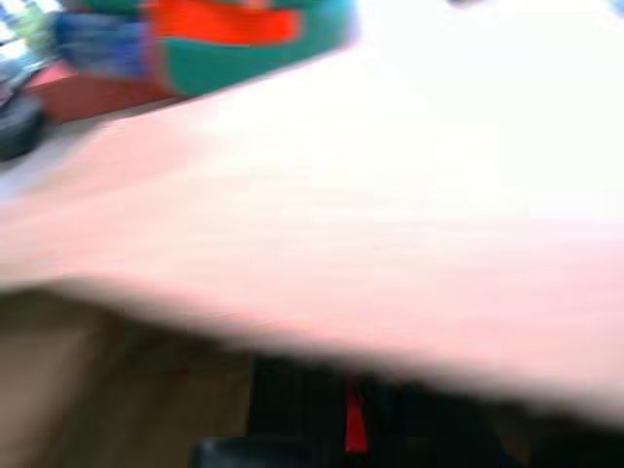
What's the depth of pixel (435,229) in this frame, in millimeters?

It's 70 millimeters away.

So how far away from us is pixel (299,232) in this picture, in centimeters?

Depth: 8 centimeters.

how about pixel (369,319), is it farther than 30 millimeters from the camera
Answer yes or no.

Yes

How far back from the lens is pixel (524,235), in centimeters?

I'd say 7 centimeters.

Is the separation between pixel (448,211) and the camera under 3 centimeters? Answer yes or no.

No

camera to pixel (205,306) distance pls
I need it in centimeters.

Depth: 7 centimeters.

